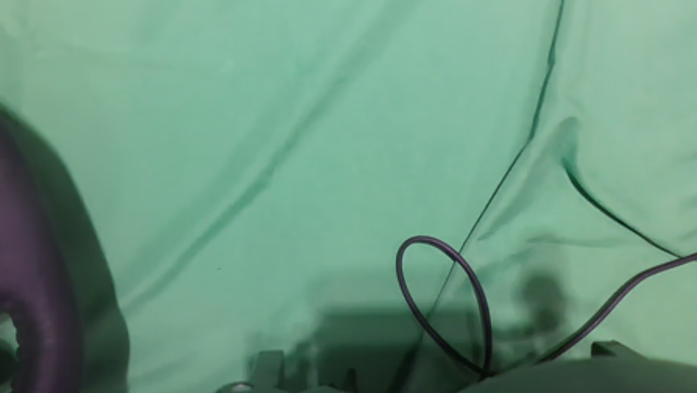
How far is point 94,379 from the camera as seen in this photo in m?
0.420

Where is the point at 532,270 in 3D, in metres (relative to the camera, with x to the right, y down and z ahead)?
(0.110, 0.044, 0.430)

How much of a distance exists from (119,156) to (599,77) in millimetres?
290

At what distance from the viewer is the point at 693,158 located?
1.413 ft

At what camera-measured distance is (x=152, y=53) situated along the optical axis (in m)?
0.417

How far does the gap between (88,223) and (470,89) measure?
9.57 inches

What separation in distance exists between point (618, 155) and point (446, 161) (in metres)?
0.101

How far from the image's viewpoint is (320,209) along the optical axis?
0.424m

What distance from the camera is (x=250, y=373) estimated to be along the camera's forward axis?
0.426m

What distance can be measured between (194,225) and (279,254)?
0.180ft

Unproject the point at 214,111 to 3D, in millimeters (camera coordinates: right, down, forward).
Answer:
(-81, -51, 419)

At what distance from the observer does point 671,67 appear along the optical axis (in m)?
0.428

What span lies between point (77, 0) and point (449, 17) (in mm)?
222

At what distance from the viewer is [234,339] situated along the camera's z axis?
425 millimetres

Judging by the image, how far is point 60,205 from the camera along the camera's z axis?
417 millimetres

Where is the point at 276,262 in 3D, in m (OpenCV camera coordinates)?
(-0.043, 0.040, 0.425)

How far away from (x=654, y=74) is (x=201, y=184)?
276 millimetres

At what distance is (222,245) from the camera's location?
42.3 centimetres
